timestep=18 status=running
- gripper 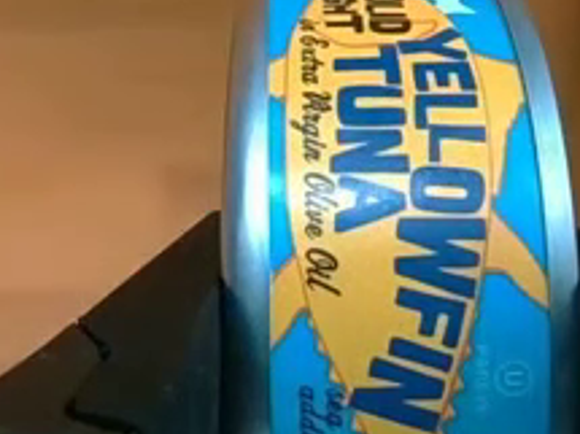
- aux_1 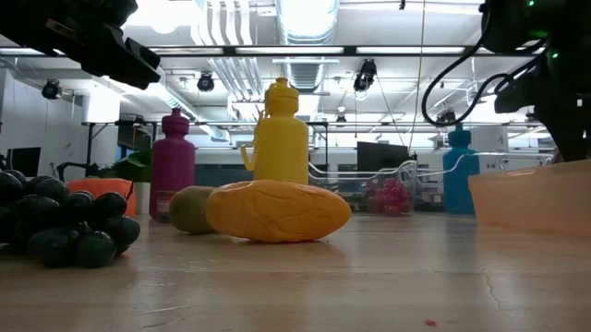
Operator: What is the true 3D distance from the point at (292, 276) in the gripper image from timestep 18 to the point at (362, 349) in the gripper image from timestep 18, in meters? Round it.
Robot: 0.01 m
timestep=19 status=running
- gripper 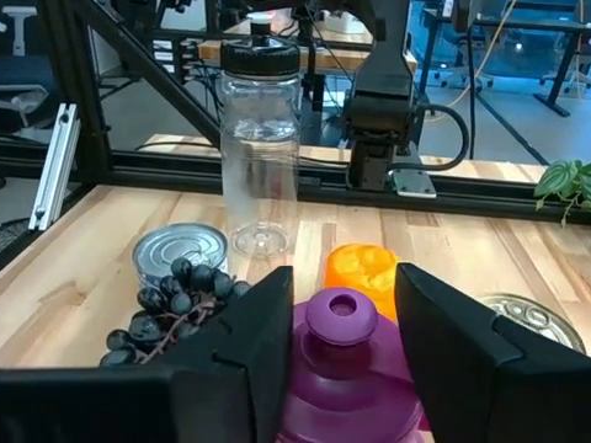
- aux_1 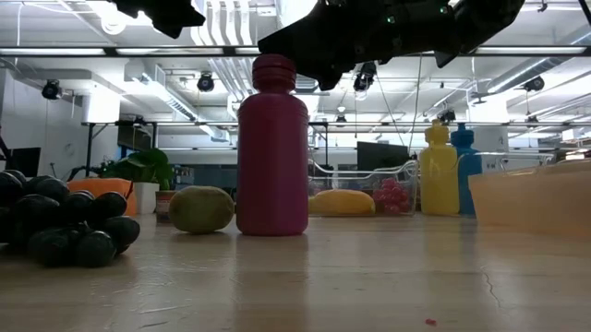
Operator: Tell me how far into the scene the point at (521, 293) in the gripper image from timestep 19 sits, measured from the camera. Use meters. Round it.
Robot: 0.39 m
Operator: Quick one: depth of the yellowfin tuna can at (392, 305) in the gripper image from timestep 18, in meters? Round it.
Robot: 0.08 m
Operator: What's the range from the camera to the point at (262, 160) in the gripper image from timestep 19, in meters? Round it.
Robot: 0.37 m
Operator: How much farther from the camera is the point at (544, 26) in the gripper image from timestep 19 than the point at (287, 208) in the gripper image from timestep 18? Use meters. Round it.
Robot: 3.63 m
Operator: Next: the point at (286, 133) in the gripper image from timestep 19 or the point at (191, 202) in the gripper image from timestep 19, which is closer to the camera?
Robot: the point at (286, 133) in the gripper image from timestep 19
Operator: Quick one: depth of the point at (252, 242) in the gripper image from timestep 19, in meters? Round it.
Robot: 0.43 m
